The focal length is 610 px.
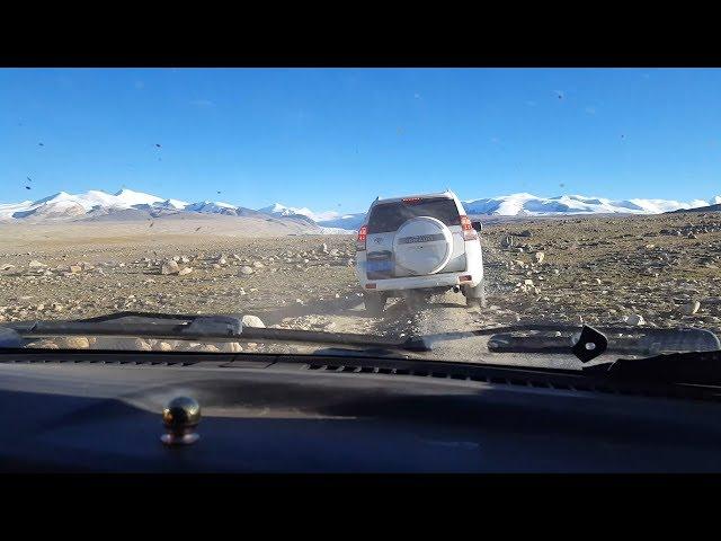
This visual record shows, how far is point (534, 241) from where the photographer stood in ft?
84.6

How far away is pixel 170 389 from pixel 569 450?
187cm

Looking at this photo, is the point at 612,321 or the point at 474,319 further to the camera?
the point at 474,319

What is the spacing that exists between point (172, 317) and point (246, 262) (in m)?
15.6

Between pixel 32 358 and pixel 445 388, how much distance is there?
2.63 meters

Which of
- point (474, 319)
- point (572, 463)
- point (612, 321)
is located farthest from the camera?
point (474, 319)

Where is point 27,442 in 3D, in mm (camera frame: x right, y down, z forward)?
(-1280, 660, 2344)

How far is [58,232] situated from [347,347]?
53.2 meters

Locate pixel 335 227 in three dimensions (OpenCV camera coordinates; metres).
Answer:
(-0.30, -0.51, 7.13)

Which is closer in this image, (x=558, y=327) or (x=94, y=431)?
(x=94, y=431)

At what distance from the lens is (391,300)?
1038cm

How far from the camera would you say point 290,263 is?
766 inches

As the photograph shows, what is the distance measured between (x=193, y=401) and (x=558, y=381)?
173 cm

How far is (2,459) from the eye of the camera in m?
2.24

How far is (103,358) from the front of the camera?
3.79 m

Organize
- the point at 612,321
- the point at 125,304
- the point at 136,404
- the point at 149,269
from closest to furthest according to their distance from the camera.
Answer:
the point at 136,404, the point at 612,321, the point at 125,304, the point at 149,269

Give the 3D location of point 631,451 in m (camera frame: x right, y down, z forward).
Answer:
(1.04, 0.70, 2.35)

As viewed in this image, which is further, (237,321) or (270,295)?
(270,295)

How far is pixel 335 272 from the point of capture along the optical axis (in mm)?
16125

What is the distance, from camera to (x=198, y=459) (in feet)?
7.15

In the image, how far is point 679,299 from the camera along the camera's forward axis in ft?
26.9

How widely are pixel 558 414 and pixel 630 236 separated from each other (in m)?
23.9

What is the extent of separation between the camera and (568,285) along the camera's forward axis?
10219 mm
